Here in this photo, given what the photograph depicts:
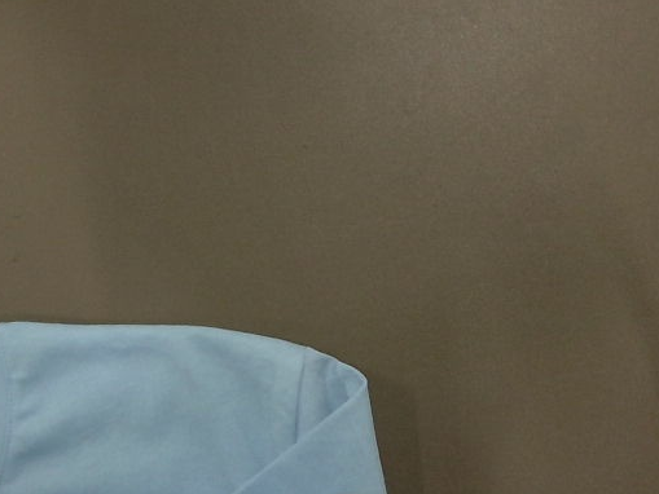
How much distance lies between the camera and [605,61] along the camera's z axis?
0.825 ft

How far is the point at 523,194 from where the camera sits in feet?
0.820

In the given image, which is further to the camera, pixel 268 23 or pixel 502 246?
pixel 268 23

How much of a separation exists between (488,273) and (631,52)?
0.356 feet

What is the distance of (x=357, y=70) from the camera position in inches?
10.62

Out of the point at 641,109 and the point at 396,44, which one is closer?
the point at 641,109

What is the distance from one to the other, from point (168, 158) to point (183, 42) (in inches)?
2.26

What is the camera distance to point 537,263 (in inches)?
9.66

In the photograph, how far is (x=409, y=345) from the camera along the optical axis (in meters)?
0.250

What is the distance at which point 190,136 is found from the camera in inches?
11.01

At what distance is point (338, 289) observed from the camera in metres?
0.258

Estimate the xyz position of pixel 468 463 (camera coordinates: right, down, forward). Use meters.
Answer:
(0.055, 0.087, 0.239)

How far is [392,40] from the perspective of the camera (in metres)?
0.269

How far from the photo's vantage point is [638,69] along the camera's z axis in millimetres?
249

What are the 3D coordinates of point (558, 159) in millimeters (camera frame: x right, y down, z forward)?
(94, -36, 249)

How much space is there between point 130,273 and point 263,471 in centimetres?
10.8

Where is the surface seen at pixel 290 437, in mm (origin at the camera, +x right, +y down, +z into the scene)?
(-16, 80, 251)

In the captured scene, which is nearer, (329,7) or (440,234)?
(440,234)

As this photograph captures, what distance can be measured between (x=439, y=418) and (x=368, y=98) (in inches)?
5.53

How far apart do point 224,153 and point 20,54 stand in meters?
0.124

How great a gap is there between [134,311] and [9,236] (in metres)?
0.077
